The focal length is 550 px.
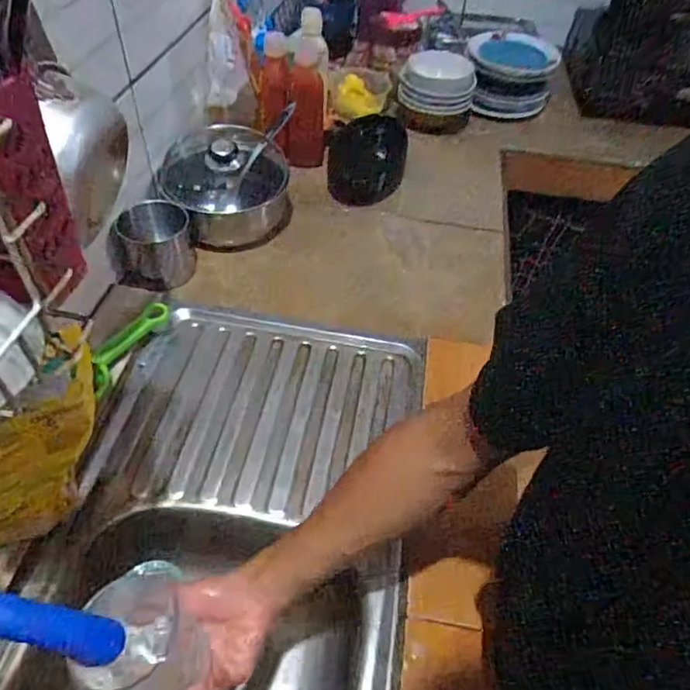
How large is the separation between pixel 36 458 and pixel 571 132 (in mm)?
1327

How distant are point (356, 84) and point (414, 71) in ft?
0.564

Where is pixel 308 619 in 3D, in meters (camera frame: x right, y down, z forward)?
(-0.043, 0.329, 0.663)

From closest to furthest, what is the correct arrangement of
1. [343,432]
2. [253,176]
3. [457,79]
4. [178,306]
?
[343,432]
[178,306]
[253,176]
[457,79]

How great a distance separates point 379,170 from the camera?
117.4 cm

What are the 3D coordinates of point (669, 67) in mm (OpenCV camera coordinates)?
(787, -672, 1339)

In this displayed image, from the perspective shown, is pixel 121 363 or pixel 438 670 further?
pixel 121 363

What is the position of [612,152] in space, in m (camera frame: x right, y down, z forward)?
(0.631, -0.455, 1.305)

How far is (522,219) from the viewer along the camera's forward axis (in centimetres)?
130.0

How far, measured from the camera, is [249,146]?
998 mm

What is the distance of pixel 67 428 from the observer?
545 millimetres

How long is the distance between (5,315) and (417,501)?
318mm

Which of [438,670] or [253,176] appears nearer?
[438,670]

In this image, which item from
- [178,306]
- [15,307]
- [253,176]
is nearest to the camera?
[15,307]

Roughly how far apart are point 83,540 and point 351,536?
12.96 inches

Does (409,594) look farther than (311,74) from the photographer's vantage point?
No

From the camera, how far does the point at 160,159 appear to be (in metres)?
0.936

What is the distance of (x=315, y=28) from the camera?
1.076m

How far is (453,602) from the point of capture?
1.864 feet

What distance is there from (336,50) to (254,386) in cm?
118.7

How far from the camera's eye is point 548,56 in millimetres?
1344

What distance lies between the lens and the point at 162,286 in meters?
0.866

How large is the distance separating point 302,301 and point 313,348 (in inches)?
4.56
